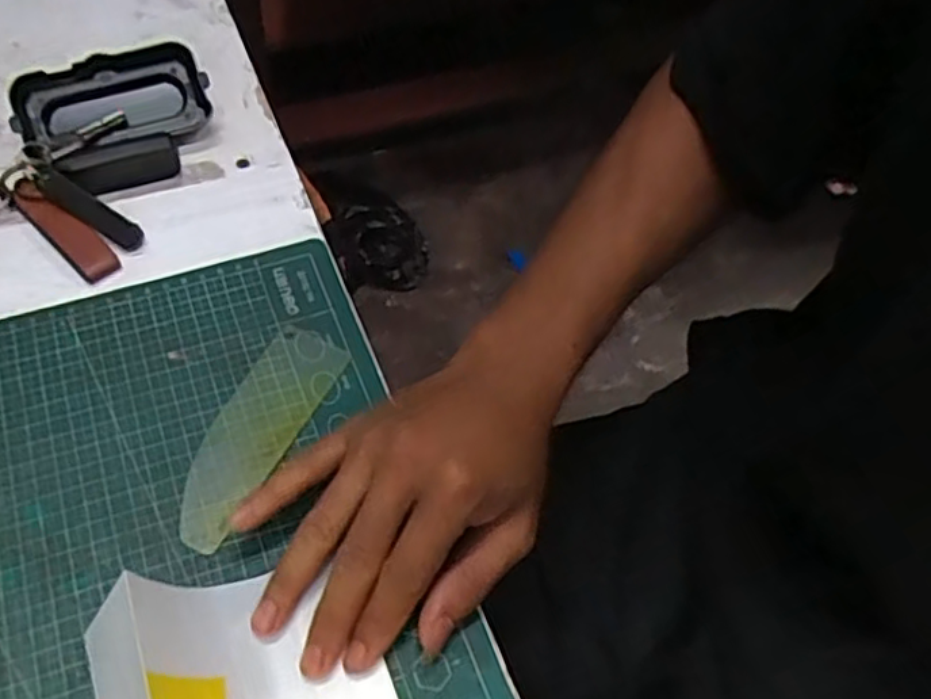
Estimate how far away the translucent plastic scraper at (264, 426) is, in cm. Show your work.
Edges: (322, 334), (179, 538)
Real span ≈ 12.2 cm
Span in pixels = √((322 - 179)² + (538 - 334)²) = 249 px
Focal length ≈ 800 px
Depth = focal length · real span / span in pixels = 800 · 12.2 / 249 = 39.2 cm
